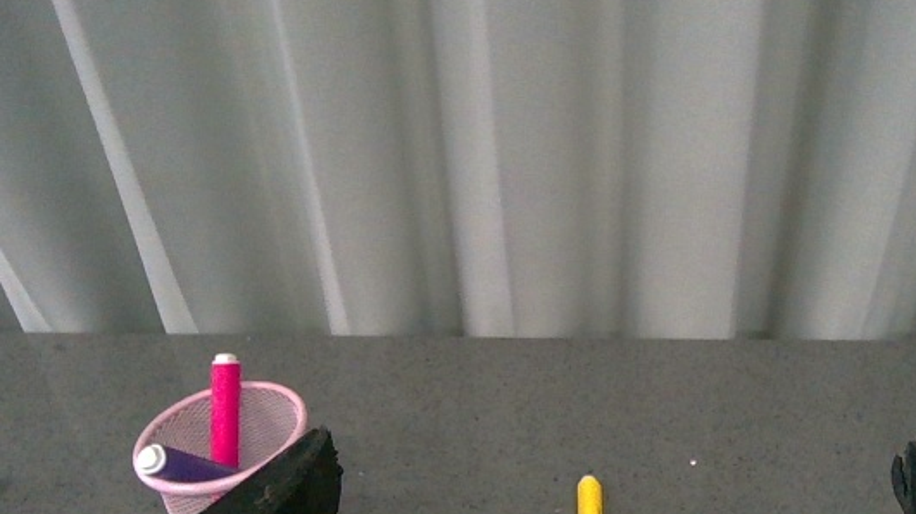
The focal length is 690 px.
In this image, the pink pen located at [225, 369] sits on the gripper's left.
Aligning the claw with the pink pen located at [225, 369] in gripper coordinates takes 194 mm left and 158 mm down.
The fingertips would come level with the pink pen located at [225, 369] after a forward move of 238 mm.
